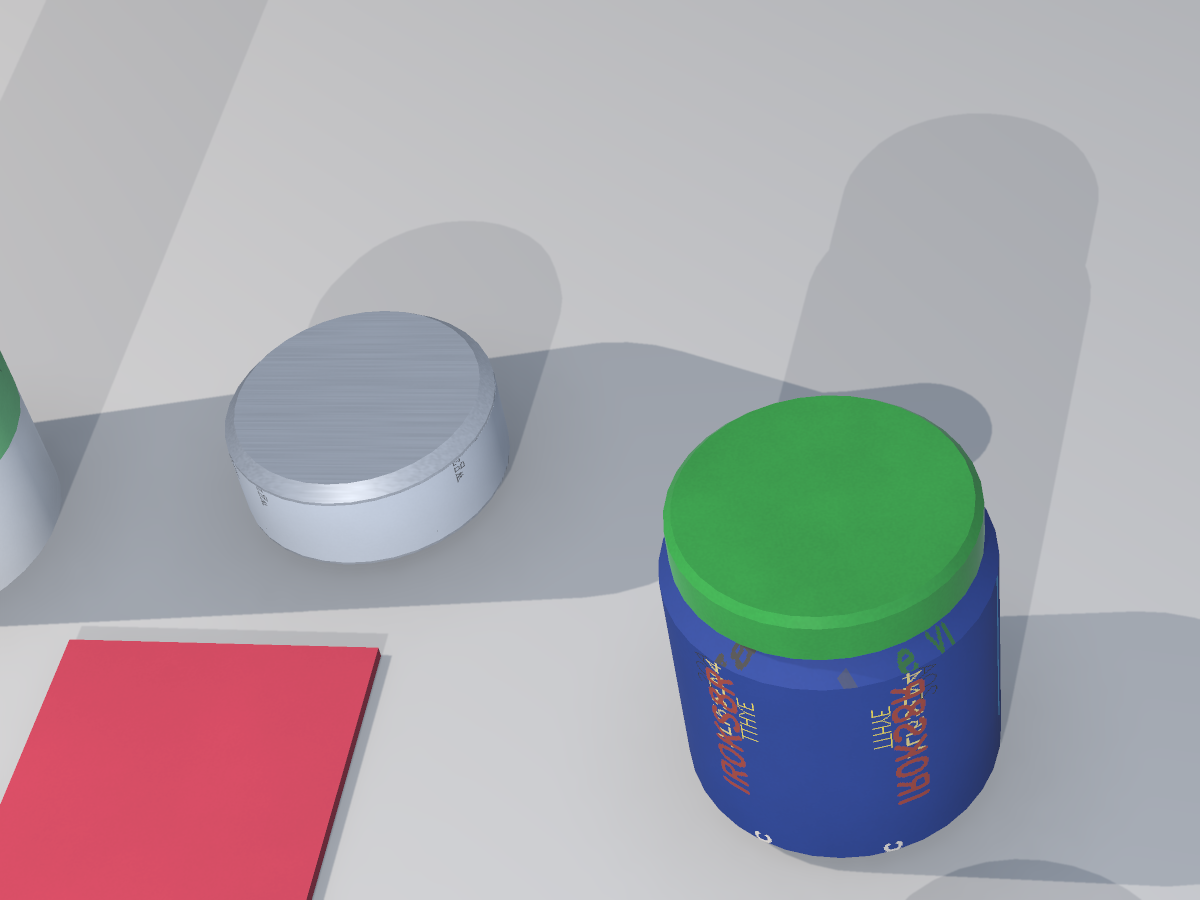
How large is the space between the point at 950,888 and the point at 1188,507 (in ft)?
0.48

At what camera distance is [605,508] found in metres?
0.64

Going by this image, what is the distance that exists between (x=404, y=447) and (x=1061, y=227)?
0.24 m

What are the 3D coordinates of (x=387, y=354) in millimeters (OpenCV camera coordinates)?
(-66, -30, 649)

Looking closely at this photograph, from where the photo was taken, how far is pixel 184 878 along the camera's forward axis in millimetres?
557

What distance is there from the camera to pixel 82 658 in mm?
619

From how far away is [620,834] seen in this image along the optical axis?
1.808 feet

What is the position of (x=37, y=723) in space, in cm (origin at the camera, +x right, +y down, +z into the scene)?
(-16.3, 7.9, 60.3)

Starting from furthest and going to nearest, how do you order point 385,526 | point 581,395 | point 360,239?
point 360,239
point 581,395
point 385,526

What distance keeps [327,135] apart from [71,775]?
0.30m

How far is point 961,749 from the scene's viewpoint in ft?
1.69

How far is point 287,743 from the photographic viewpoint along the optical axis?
0.58 m

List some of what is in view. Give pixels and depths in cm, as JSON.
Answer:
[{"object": "can", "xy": [368, 437], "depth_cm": 62.3}]

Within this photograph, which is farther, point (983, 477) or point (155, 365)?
point (155, 365)

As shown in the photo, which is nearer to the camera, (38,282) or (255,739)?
(255,739)

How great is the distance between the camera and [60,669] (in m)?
0.62

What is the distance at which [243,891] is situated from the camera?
1.807 ft
